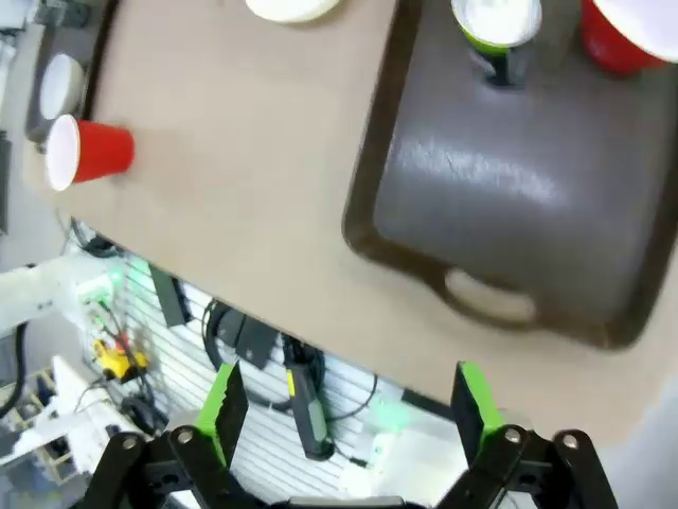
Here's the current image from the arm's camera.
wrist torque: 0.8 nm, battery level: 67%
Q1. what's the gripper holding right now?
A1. nothing

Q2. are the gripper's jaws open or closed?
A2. open

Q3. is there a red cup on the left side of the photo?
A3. yes, there's a red cup lying on the left.

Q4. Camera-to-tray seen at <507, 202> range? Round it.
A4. 12 inches

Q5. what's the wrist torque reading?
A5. 0.8 nm

